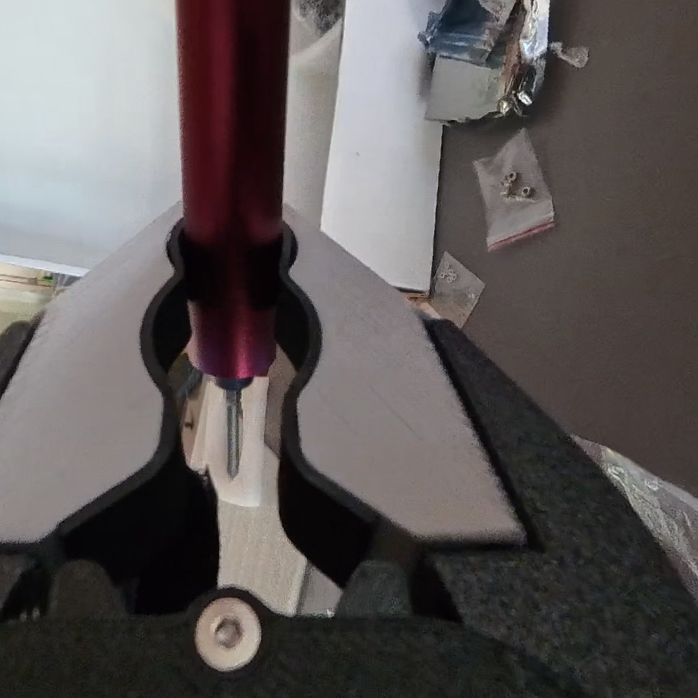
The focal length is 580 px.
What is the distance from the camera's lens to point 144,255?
0.10 meters

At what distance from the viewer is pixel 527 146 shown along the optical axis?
1.067 ft

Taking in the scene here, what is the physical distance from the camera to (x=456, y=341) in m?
0.10

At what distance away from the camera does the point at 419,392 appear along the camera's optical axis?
0.284ft

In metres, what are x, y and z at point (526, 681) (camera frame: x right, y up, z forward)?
(0.013, -0.027, 0.058)

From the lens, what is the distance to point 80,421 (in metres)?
0.07

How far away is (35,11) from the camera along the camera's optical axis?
1.317 ft

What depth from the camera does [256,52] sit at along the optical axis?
0.08m

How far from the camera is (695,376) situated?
0.27 m

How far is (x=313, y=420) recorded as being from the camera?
80 millimetres
